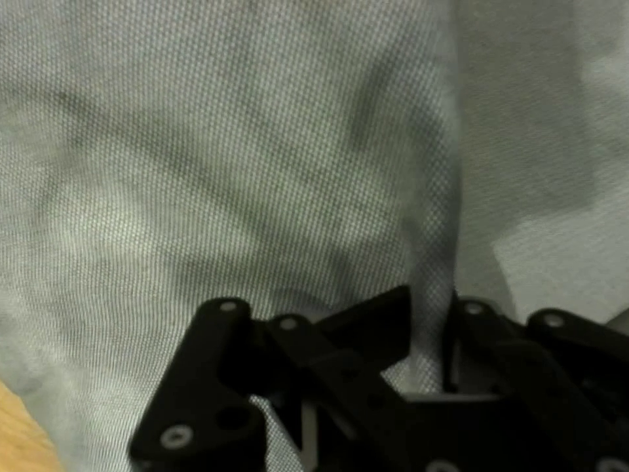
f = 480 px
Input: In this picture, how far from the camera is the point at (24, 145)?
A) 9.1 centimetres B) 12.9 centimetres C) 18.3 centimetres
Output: C
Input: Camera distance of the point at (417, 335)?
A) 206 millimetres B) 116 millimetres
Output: B
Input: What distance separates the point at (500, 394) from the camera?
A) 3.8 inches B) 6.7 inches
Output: A
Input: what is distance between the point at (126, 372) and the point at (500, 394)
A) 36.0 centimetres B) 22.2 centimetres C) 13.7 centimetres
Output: C
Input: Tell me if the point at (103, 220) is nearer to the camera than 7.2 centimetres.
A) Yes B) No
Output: B
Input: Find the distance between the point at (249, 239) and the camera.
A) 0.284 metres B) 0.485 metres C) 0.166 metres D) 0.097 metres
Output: C
